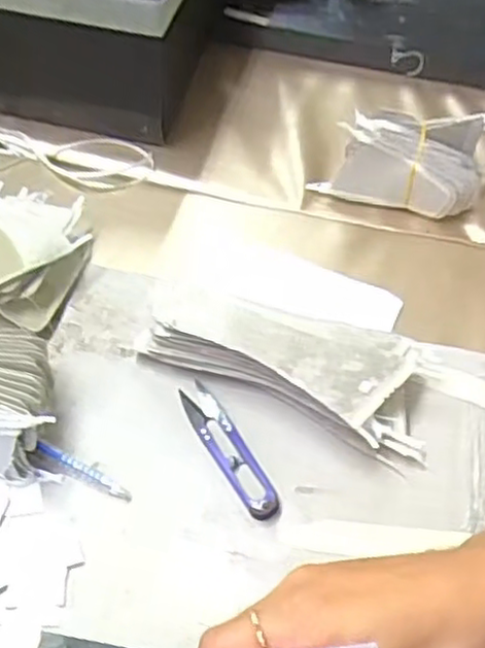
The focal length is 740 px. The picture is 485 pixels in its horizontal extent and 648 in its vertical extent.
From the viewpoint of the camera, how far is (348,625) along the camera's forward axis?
27.1 cm

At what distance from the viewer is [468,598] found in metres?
0.28

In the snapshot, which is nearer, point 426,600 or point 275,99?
point 426,600

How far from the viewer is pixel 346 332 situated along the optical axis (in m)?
0.45

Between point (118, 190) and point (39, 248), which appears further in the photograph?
point (118, 190)

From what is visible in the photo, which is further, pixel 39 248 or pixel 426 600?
pixel 39 248

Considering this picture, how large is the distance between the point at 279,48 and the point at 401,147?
0.21 metres

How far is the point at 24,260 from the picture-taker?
0.48 meters

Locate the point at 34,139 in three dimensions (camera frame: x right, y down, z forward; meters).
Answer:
(-0.167, -0.144, 0.614)

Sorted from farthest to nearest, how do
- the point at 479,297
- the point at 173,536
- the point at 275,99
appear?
1. the point at 275,99
2. the point at 479,297
3. the point at 173,536

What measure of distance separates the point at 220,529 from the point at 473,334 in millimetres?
240

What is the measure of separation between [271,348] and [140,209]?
0.19 meters

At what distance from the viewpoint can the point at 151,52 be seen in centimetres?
56.0

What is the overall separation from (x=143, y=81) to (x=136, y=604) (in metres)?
0.38

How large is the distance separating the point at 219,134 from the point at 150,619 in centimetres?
40.7

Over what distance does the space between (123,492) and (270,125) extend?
362mm

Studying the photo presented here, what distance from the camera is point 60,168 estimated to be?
0.59 metres

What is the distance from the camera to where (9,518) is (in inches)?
15.80

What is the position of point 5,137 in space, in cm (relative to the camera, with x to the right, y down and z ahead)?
(-18.8, -14.5, 60.8)

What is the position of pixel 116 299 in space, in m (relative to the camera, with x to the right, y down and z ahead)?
(-0.085, -0.016, 0.507)

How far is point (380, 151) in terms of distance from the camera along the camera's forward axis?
56.0 centimetres

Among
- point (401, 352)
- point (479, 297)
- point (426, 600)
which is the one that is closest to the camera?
point (426, 600)

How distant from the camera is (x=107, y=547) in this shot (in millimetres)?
397
